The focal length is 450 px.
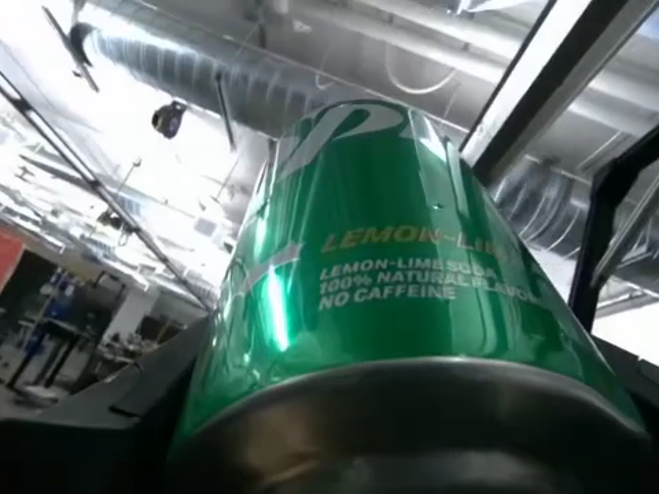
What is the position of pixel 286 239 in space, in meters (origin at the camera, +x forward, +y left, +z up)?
(0.078, 0.008, 0.001)

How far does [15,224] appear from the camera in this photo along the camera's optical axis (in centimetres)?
558.3

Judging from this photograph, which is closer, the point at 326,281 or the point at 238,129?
the point at 326,281

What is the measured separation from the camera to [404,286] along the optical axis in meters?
0.063

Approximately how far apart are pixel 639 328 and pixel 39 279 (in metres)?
6.461

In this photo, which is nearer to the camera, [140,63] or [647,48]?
[647,48]

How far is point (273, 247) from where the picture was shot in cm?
7.8

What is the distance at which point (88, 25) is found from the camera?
105.74 inches

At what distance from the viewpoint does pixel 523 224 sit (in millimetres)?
2626

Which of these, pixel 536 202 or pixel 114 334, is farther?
pixel 114 334

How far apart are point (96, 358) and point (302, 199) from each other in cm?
620.1

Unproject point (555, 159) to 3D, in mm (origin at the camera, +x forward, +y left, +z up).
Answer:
(2846, -1456, 563)

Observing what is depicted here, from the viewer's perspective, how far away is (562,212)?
8.423 feet

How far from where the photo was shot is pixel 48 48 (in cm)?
296.6

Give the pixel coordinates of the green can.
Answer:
(400, 275)

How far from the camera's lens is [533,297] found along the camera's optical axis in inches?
2.65

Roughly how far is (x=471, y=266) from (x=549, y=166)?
9.602 ft

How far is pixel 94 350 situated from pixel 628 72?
5.783m
